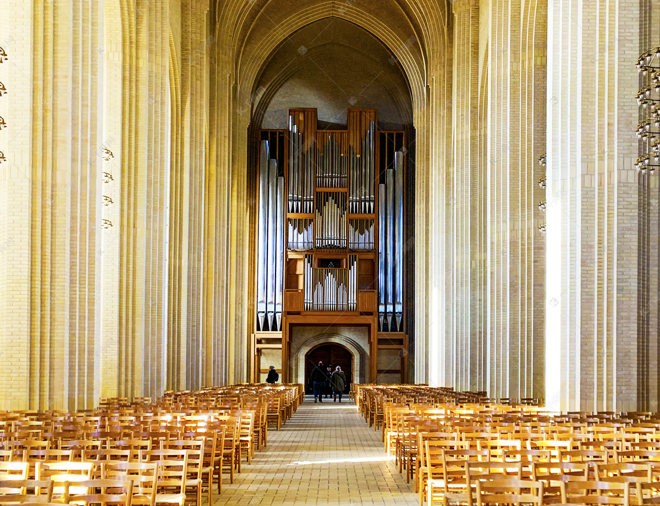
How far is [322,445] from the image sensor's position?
16.0 metres

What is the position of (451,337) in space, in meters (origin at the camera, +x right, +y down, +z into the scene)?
(4.19, 2.94, 28.83)

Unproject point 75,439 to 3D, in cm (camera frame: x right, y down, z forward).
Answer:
(-252, 184, 826)

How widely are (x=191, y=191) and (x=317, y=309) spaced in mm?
13478

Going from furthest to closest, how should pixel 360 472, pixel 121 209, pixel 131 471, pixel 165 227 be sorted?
pixel 165 227, pixel 121 209, pixel 360 472, pixel 131 471

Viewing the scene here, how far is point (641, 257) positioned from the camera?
1305cm

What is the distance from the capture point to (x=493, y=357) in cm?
2059

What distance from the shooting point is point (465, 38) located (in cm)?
2706

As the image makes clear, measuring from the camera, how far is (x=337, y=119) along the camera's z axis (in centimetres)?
4247

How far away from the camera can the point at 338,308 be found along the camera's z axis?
3897cm

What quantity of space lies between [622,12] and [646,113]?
1.62 m

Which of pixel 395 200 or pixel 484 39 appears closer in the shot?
pixel 484 39

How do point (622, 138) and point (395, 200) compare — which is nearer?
point (622, 138)

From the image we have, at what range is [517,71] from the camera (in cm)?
2030

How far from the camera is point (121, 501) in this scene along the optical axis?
5355 millimetres

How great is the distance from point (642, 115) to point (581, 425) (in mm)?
5691

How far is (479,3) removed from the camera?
2653cm

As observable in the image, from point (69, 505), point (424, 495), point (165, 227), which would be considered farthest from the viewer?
point (165, 227)

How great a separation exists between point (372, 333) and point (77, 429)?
30.4 metres

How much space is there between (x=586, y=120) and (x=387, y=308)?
2684 cm

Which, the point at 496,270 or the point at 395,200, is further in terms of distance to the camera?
the point at 395,200

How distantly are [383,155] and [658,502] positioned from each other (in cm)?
3687

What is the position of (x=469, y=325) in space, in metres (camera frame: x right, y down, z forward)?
(4.37, 2.26, 26.00)
